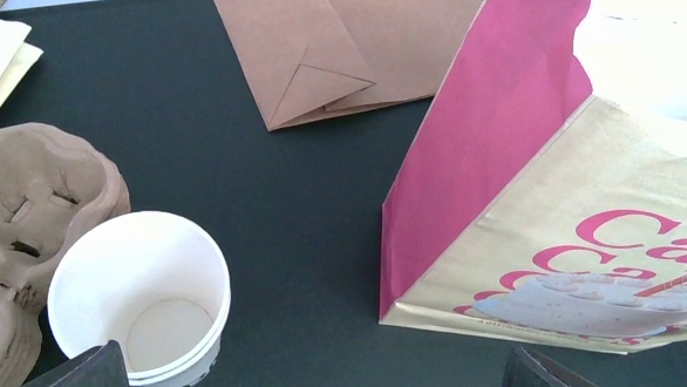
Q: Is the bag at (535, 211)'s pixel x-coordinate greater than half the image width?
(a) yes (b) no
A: a
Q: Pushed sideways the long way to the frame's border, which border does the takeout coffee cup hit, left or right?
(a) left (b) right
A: b
